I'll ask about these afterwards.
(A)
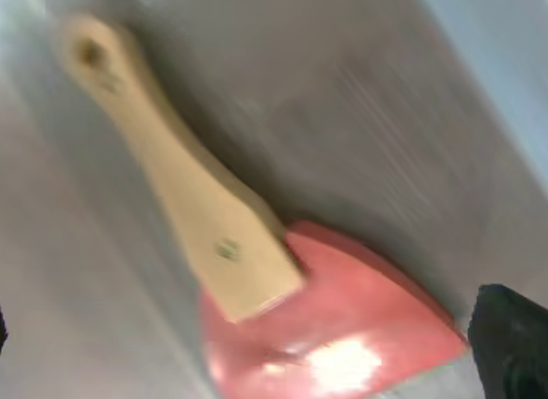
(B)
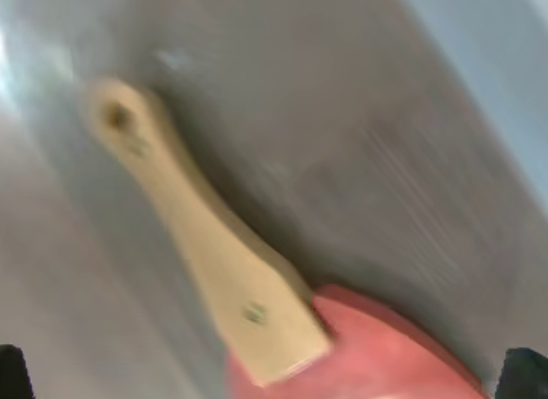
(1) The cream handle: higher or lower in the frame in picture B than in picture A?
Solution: lower
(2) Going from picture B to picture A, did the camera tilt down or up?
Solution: down
